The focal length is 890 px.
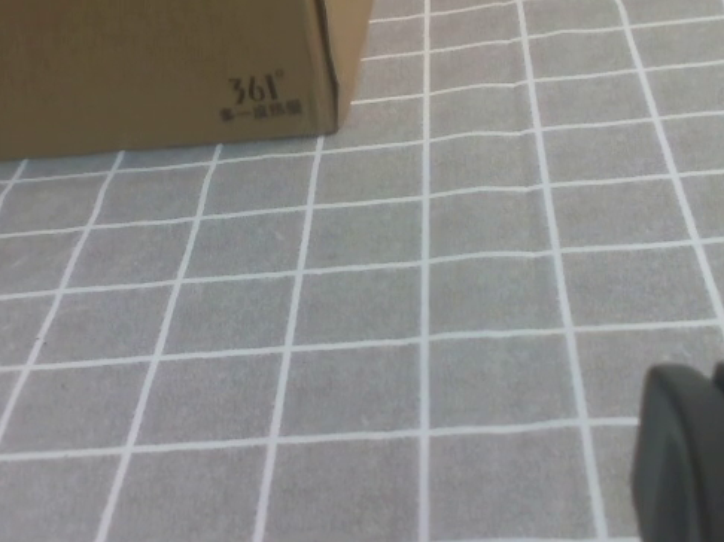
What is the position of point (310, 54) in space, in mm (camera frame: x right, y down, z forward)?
(-22, -91, 376)

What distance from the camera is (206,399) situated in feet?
0.987

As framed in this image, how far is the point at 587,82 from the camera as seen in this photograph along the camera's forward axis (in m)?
0.406

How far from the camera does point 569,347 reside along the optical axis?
11.55 inches

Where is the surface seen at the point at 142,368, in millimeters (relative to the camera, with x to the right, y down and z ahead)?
(-77, 34, 316)

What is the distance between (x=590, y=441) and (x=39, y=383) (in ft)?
0.621

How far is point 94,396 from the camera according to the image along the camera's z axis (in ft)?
1.016

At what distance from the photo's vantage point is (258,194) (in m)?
0.382

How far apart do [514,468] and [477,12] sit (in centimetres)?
28.4

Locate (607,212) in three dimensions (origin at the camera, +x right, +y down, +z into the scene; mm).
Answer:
(92, -22, 339)

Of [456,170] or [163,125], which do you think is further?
[163,125]

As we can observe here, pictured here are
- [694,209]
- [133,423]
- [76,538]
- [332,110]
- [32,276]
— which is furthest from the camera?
[332,110]

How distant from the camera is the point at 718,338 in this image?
0.287 meters

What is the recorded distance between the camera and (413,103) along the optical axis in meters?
0.417

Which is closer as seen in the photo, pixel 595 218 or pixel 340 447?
pixel 340 447

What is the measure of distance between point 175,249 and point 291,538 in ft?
0.481

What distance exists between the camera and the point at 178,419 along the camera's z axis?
29.7 centimetres

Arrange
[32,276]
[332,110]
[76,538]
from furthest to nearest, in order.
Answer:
1. [332,110]
2. [32,276]
3. [76,538]

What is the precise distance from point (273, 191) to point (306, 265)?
0.053m

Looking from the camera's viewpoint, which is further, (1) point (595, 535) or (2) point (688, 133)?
(2) point (688, 133)

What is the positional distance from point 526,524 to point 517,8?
30.2 cm

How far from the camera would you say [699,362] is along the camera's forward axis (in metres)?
0.281

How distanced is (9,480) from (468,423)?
0.482 feet
